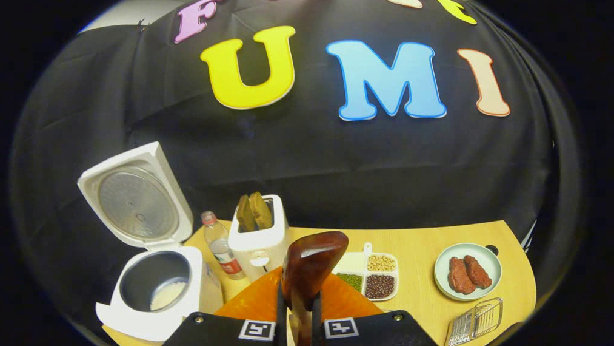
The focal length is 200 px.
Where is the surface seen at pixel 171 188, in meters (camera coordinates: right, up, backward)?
(-0.237, -0.026, -0.282)

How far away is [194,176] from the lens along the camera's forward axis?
2.196ft

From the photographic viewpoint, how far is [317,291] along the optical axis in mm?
88

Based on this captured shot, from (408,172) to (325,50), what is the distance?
0.496m

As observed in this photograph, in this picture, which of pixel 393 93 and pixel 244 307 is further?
pixel 393 93

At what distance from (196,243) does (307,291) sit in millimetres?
678

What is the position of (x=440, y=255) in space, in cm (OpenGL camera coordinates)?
(33.7, -22.0, -35.7)

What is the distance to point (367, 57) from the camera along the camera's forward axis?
0.466m

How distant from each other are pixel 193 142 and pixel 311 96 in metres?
0.454

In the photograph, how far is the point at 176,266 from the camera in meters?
0.294

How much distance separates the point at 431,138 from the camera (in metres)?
0.513

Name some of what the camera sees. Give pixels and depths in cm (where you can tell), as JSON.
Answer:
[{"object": "white chopstick holder", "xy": [260, 243], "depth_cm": 33.8}, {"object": "small bottle", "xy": [219, 249], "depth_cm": 35.7}, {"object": "wire basket", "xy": [474, 322]}, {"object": "wooden table", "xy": [423, 295], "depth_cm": 28.2}, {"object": "dark wooden spoon", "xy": [310, 264], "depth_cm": 7.8}, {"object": "white rice cooker", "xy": [150, 316]}]

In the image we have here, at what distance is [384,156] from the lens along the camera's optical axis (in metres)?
0.568

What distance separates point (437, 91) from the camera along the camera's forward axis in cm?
45.6

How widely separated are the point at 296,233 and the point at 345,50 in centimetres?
66.0

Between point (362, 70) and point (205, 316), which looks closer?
point (205, 316)

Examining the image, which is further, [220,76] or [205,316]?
[220,76]

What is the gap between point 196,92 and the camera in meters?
0.546
